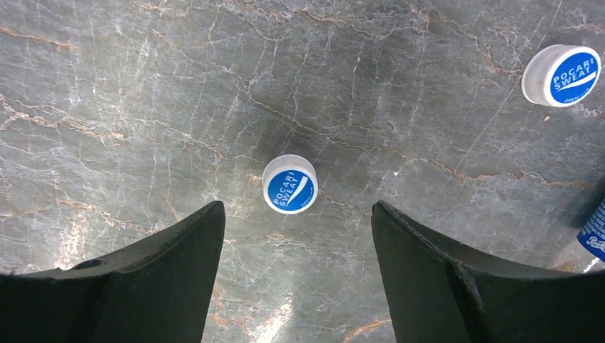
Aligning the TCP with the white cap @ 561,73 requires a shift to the right.
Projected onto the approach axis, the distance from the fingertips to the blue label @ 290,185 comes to 15 mm.
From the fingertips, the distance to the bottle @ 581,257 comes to 222 mm.
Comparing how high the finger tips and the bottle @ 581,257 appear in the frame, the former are higher.
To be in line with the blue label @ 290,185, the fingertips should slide 4 mm left.
